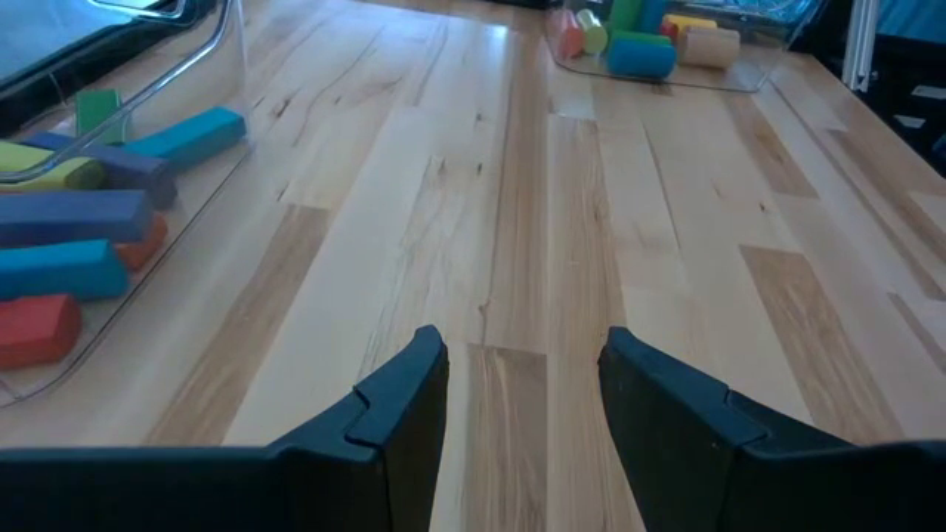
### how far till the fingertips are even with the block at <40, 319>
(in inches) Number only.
3.2

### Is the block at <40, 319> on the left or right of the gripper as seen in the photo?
left

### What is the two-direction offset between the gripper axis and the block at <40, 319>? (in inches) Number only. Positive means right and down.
[-7.6, 1.2]

